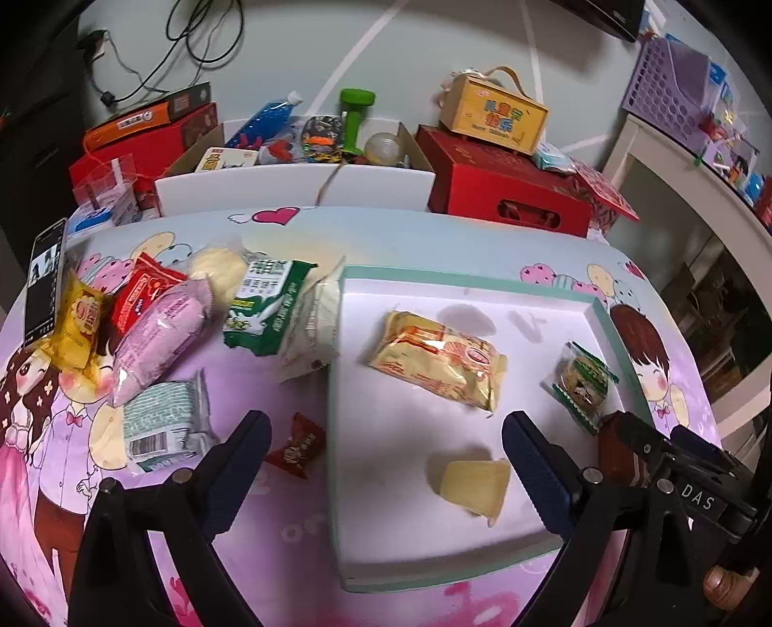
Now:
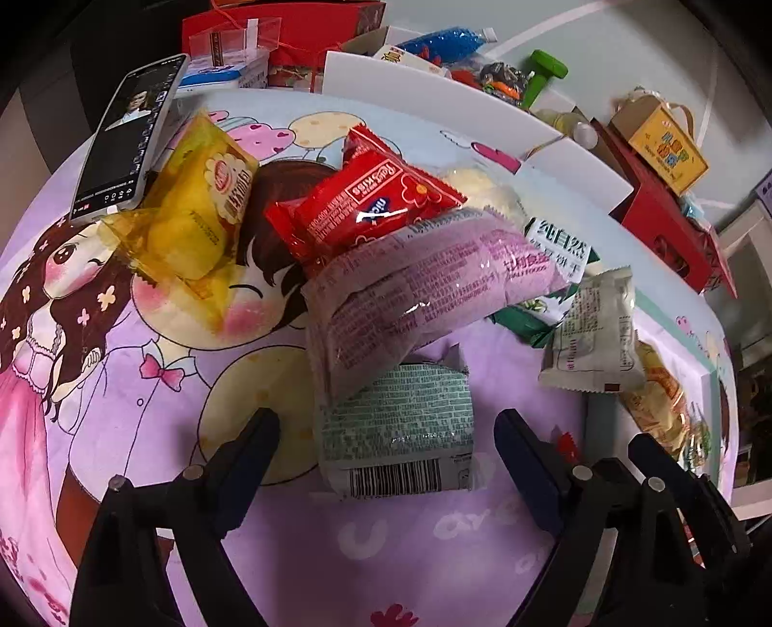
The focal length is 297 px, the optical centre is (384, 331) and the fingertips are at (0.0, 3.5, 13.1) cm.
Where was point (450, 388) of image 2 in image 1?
[174, 391]
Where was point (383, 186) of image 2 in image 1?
[142, 291]
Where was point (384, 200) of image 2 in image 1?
[142, 299]
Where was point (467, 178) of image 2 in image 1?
[202, 258]
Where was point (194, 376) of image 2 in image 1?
[86, 417]
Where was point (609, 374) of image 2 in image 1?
[308, 354]
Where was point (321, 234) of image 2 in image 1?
[122, 327]
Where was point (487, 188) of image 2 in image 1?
[217, 259]
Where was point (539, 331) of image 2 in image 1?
[258, 343]
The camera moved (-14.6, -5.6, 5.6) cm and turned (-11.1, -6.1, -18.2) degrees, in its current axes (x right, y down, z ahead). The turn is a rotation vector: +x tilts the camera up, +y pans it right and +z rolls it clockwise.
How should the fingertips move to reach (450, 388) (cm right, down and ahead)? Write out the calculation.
Match in image 1: (174, 391)
Lens distortion: too large to triangulate
Estimated depth ≈ 11.3 cm
Right of the camera = (x - centre x) · depth / focal length = (450 - 384) · 11.3 / 297 = 2.5 cm
Down from the camera = (y - centre y) · depth / focal length = (388 - 331) · 11.3 / 297 = 2.2 cm
From the fingertips = (right, down, depth) - fingertips = (2.5, 2.2, 11.3) - (0.0, 3.5, 13.1) = (2.5, -1.3, -1.8) cm
Between the fingers? maybe
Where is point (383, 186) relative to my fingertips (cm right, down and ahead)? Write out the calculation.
Match in image 1: (142, 291)
Lens distortion: too large to triangulate
Estimated depth ≈ 11.9 cm
Right of the camera ≈ 0.0 cm
Down from the camera ≈ -6.3 cm
From the fingertips = (right, down, depth) - fingertips = (0.0, -6.3, 11.9) - (0.0, 3.5, 13.1) = (0.0, -9.8, -1.2) cm
Between the fingers? no
